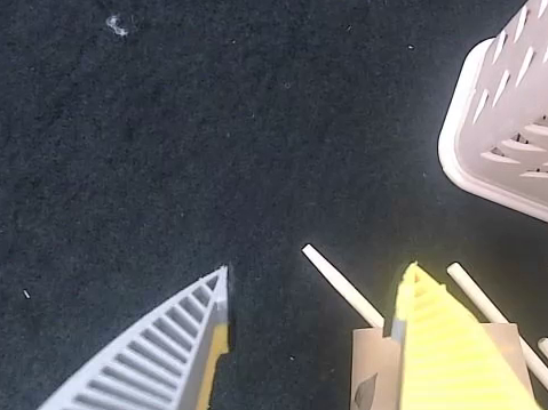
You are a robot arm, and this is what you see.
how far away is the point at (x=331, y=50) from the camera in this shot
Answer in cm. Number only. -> 23
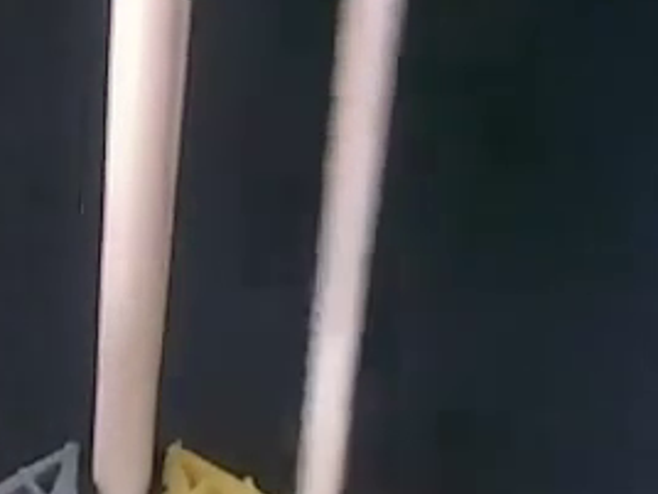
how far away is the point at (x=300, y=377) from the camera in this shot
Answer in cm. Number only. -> 17
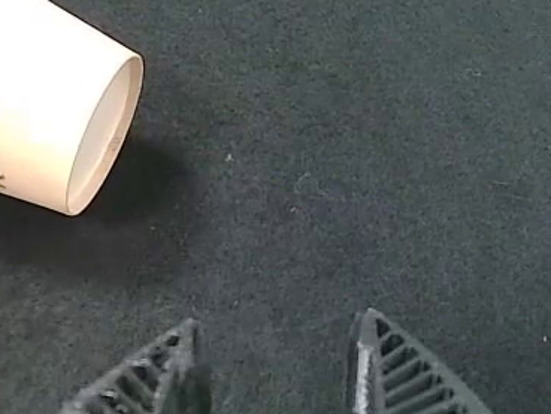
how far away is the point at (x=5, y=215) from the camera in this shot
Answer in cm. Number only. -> 22
